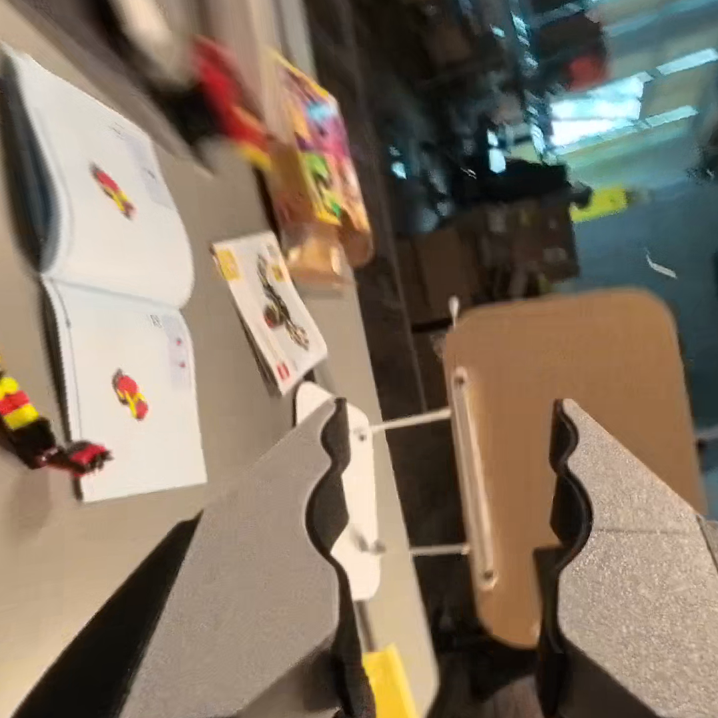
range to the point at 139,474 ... 37.5 centimetres
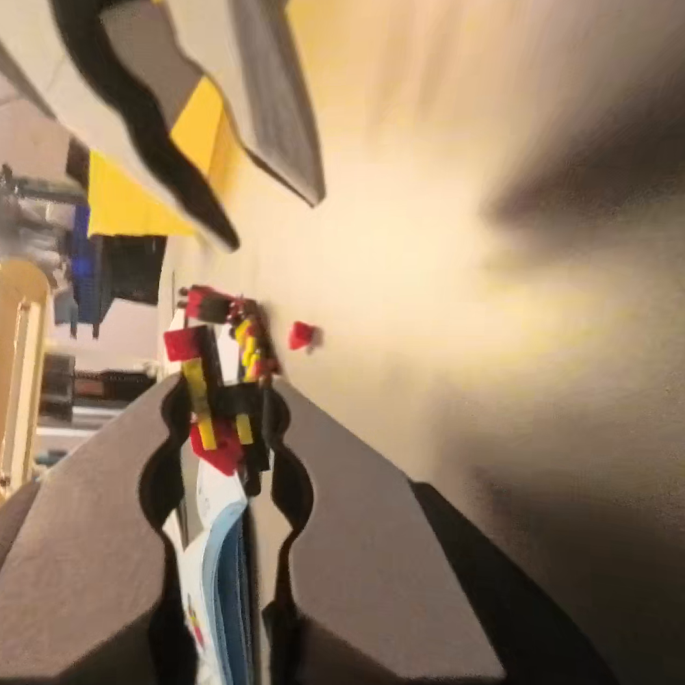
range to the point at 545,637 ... 7.0 centimetres
